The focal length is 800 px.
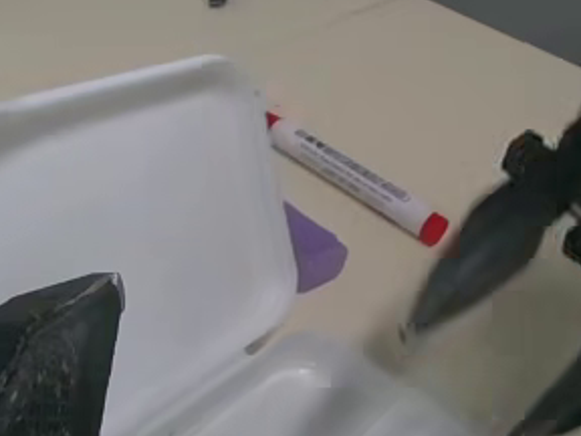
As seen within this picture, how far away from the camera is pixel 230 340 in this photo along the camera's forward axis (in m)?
0.24

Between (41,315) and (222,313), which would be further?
(222,313)

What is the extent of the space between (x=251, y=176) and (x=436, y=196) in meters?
0.16

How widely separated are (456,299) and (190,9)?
34.8cm

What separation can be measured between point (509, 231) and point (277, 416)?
0.297ft

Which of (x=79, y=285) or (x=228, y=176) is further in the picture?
(x=228, y=176)

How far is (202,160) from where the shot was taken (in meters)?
0.23

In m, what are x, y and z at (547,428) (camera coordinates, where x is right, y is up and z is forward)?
(0.072, -0.059, 0.217)

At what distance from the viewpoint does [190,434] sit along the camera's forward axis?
0.23 metres

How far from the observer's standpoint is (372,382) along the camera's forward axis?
264 millimetres

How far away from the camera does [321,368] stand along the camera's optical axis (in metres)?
0.27

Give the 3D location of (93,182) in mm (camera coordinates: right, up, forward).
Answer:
(-50, 9, 204)

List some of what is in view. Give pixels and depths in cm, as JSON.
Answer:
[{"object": "red marker", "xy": [352, 170], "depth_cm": 37.1}]

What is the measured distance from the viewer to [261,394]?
0.815 feet

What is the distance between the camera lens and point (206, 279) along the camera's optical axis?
0.770ft

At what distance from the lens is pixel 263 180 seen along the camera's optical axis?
251 millimetres

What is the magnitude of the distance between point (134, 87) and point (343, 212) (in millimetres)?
162
